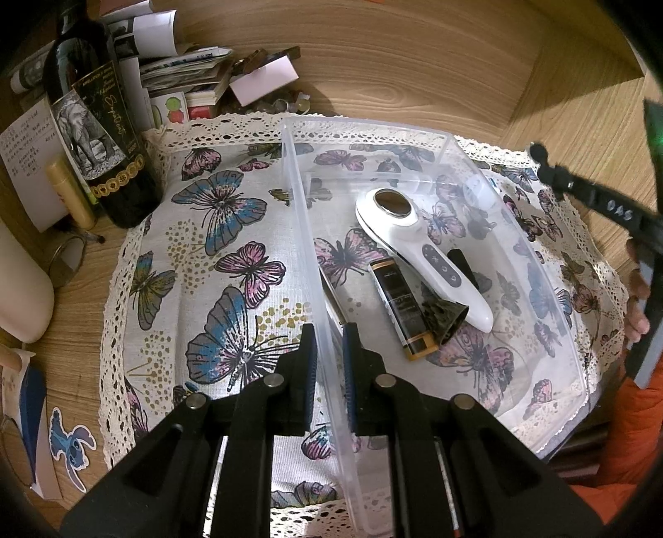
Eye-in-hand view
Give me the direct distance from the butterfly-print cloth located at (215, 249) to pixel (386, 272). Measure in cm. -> 13.0
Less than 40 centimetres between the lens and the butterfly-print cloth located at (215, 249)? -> yes
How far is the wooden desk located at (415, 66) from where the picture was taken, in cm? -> 26.9
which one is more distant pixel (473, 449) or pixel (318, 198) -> pixel (318, 198)
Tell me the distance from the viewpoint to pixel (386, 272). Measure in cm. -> 17.8
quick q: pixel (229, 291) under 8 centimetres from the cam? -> no
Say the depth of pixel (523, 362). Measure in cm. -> 16.3
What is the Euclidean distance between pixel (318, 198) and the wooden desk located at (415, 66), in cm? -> 27.0
